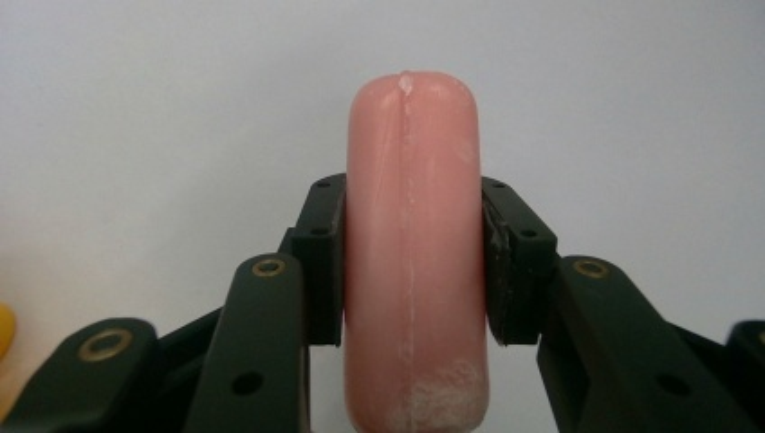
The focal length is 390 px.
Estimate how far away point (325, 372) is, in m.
0.169
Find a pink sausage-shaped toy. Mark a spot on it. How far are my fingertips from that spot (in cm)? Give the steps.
Where the fingertips would meet: pixel (400, 199), depth ≈ 10.8 cm
Pink sausage-shaped toy: pixel (410, 253), depth ≈ 7.2 cm
Forward = object depth - fingertip depth = 7.2 - 10.8 = -3.6 cm
Right of the fingertips ≈ 0.0 cm
Down from the fingertips ≈ 1.1 cm
Distance = √(forward² + right² + down²) = √((-3.6)² + 0.0² + 1.1²) = 3.8 cm
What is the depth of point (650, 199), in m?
0.196
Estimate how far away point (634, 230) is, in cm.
19.1
